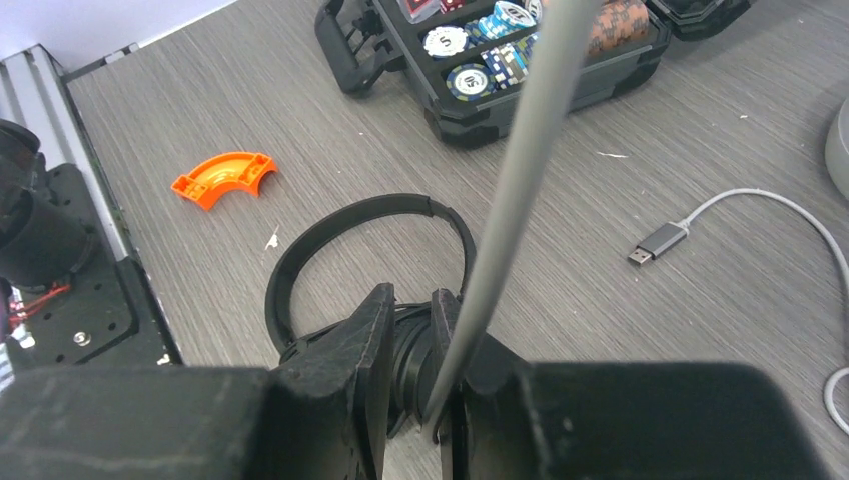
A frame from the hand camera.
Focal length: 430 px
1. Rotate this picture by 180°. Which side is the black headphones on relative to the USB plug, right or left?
right
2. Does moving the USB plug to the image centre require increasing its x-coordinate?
no
